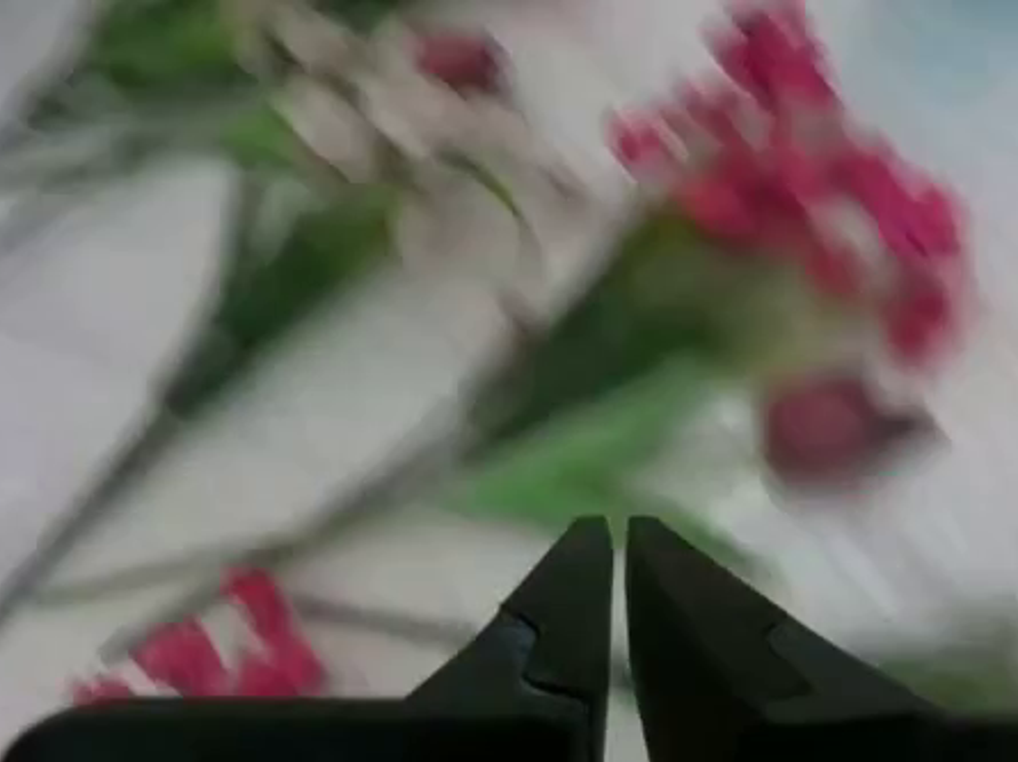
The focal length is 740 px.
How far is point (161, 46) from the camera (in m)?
0.354
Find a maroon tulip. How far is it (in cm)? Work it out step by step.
Pixel: (831, 431)
Edge pixels: (763, 434), (909, 416)
Span in pixels = √((909 - 763)² + (434 - 416)²) = 147 px
Real span ≈ 4.3 cm
Depth = focal length × real span / span in pixels = 740 × 4.3 / 147 = 21.6 cm
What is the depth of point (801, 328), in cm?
24.1
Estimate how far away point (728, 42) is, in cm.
26.1
